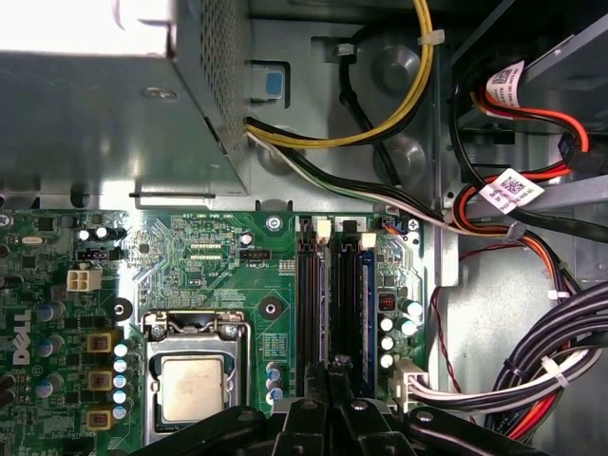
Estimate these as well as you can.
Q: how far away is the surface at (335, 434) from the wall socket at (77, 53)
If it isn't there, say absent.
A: absent
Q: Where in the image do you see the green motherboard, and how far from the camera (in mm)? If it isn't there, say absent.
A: (209, 256), 191 millimeters
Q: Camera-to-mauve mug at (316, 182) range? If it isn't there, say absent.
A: absent
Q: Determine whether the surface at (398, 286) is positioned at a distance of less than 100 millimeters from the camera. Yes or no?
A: no
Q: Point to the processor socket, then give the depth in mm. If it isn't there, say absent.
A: (195, 379), 183 millimeters
